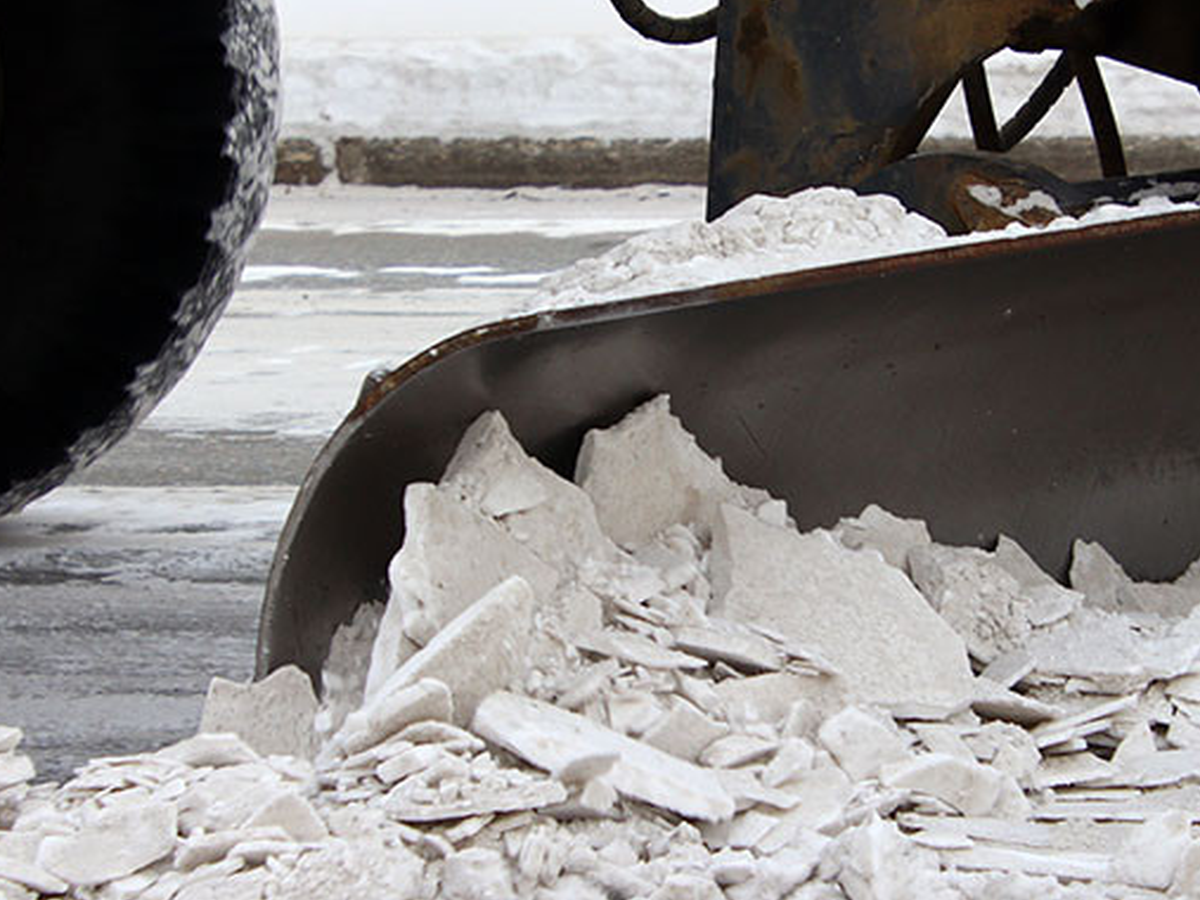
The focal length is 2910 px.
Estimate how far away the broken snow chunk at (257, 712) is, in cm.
282.0
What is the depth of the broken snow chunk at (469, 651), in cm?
266.4
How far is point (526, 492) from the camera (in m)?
2.881
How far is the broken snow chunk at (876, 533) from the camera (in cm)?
318.8
